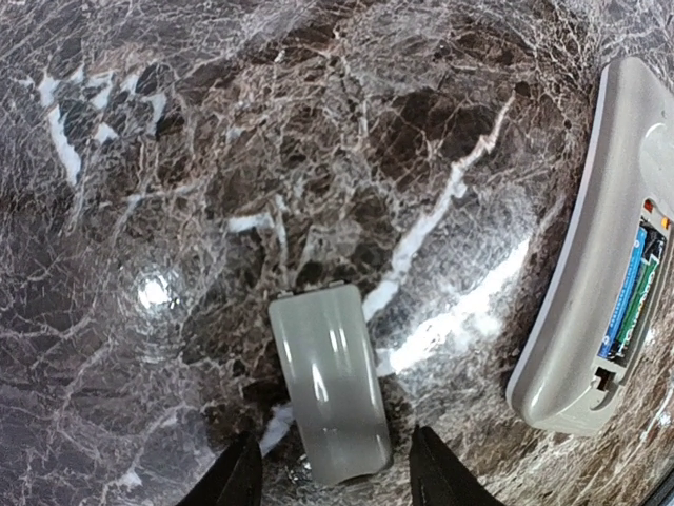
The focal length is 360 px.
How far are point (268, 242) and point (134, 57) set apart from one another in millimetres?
67

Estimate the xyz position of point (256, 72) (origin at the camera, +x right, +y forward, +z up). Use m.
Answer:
(-0.019, 0.087, 0.048)

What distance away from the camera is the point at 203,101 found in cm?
8.6

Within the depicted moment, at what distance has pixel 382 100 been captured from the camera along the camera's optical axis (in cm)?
9.1

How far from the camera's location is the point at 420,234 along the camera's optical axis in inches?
3.74

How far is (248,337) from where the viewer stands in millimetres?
93

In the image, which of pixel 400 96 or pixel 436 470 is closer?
pixel 436 470

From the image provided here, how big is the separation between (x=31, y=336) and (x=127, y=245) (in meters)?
0.05

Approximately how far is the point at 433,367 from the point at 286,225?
0.191ft

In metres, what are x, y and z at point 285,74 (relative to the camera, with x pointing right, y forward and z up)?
(-0.011, 0.088, 0.048)

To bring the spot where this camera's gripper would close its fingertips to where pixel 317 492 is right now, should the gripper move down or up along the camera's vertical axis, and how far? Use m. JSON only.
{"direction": "down", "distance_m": 0.023}

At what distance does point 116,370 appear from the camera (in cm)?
8.9

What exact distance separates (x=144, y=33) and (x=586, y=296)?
0.483 feet

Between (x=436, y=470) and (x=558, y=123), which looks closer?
(x=436, y=470)

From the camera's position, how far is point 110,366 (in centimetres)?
8.9

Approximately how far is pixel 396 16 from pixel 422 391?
0.364 ft

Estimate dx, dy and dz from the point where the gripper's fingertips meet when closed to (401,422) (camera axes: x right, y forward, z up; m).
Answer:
(0.020, 0.007, 0.003)

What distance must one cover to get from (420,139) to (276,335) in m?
0.06

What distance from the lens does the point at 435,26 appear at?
9.1 cm

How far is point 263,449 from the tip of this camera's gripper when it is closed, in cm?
2.2

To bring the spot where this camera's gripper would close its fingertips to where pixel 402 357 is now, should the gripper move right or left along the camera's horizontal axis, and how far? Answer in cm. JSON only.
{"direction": "right", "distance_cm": 1.9}

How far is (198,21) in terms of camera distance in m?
0.08

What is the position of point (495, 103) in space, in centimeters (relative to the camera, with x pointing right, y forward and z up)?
(5.0, 9.4, 4.5)

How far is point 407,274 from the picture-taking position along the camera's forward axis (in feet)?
0.31
